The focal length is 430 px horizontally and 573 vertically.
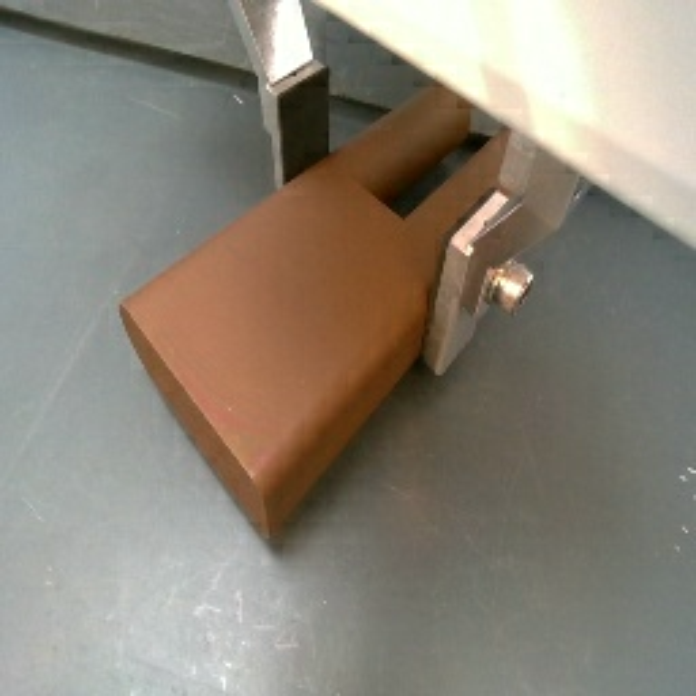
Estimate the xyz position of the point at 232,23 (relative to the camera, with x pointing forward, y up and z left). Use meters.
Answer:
(0.208, 0.121, 0.053)

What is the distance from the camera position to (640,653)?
0.107 m

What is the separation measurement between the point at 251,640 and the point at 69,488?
0.198ft

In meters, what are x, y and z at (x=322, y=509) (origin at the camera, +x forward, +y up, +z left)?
(0.119, -0.033, 0.005)

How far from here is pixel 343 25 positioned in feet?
0.660

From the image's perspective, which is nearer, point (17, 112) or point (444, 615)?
point (444, 615)

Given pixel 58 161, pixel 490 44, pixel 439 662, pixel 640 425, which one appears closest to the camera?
pixel 490 44

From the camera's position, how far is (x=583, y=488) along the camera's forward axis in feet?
0.417

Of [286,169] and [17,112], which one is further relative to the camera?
[17,112]

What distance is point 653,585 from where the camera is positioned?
115mm

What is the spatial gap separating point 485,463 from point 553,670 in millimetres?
43

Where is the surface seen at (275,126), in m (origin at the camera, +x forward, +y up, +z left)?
(0.144, 0.057, 0.022)

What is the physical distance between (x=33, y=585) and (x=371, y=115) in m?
0.189

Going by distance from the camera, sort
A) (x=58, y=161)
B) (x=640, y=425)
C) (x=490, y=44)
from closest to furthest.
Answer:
(x=490, y=44)
(x=640, y=425)
(x=58, y=161)

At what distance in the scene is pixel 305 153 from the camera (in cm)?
15.6

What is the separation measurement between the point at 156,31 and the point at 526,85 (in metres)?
0.211

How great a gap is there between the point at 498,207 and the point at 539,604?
7.8cm

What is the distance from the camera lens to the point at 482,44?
7.0 centimetres

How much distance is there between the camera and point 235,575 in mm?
109

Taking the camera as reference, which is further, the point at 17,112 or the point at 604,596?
the point at 17,112

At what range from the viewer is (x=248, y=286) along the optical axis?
11.9 centimetres

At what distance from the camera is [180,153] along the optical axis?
0.190 meters

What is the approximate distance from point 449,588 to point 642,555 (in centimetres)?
5.7
